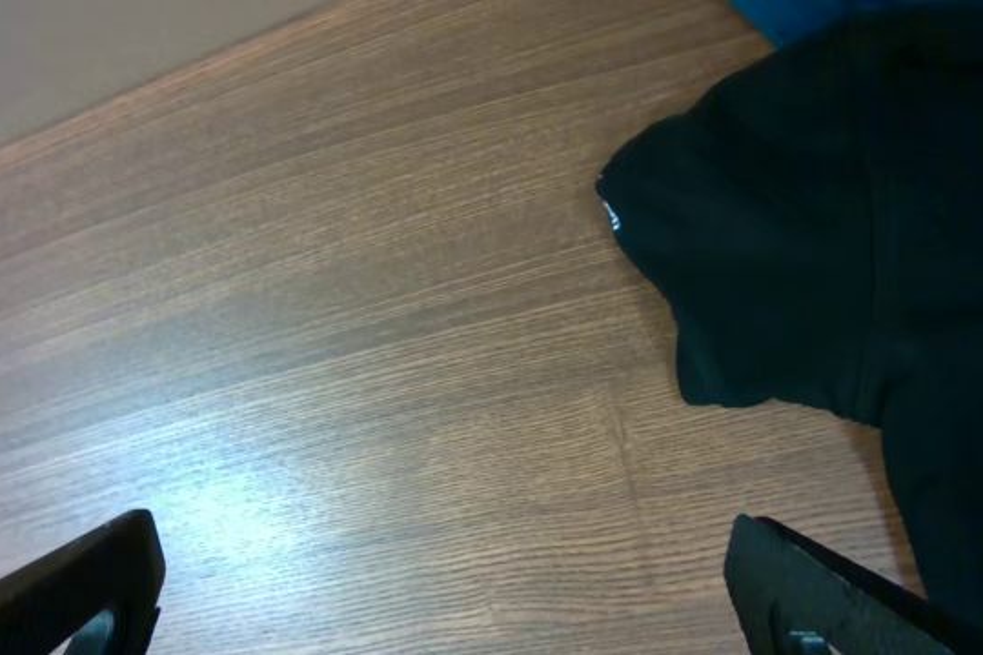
Aligning with the fabric at (823, 202). Lateral correction? Vertical correction (m)?
Answer:
0.160 right, 0.013 up
Along the gripper's pointing direction, how far is the fingertip plane from the fabric at (823, 202) (m)? Number only.
Answer:
0.187
